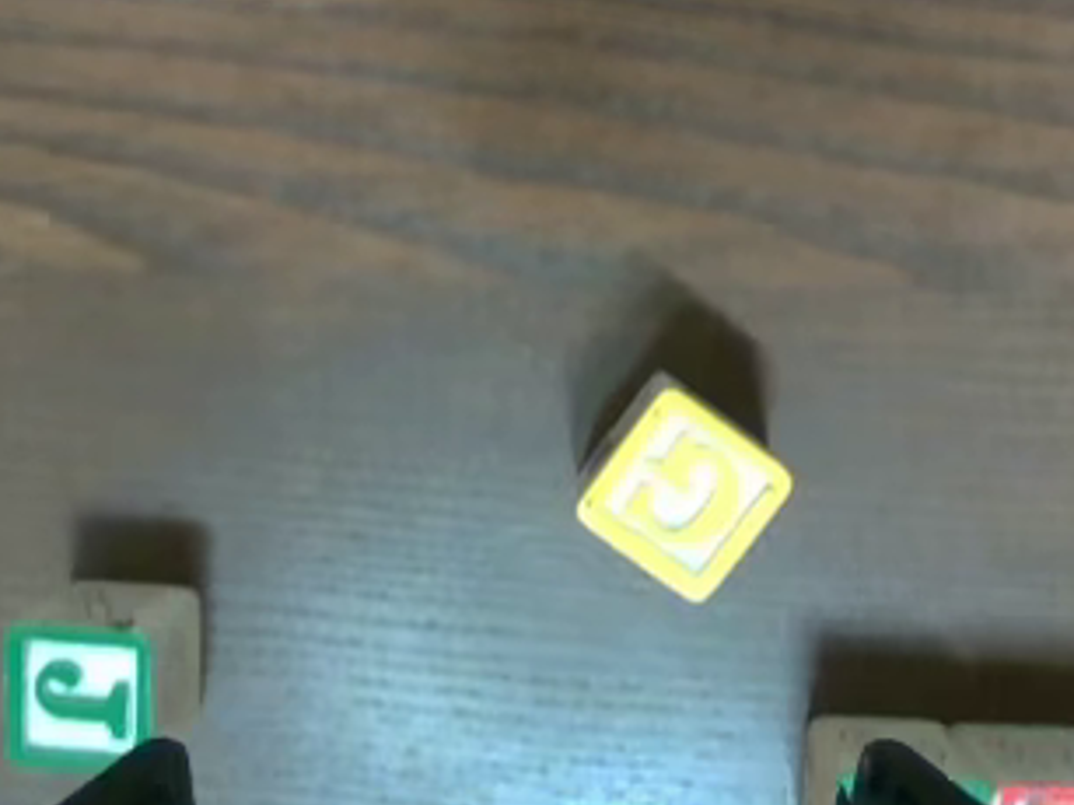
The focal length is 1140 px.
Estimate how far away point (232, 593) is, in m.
0.252
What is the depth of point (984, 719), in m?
0.243
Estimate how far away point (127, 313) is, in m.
0.246
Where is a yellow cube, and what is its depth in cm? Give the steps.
Location: (690, 488)
Opposite edges: (609, 439), (750, 543)
Apparent size = √((750 - 609)² + (543 - 439)²) = 175 px
True size ≈ 3.3 cm
Distance = focal length · true size / apparent size = 1140 · 3.3 / 175 = 21.5 cm
